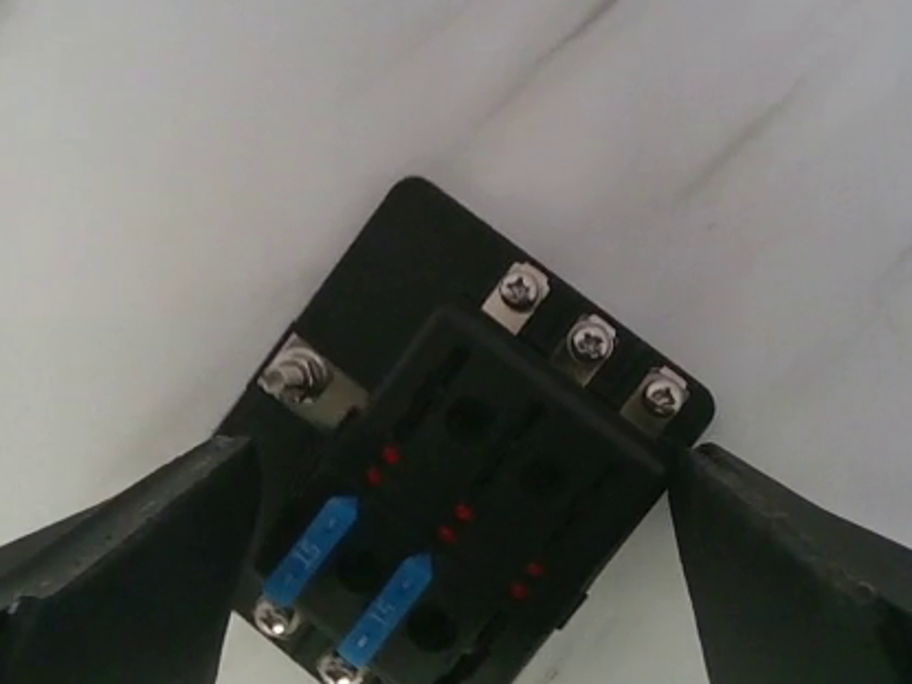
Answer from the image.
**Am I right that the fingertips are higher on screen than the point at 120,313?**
no

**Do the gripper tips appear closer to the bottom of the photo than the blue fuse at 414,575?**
no

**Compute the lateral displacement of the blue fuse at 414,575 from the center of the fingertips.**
left: 0.005 metres

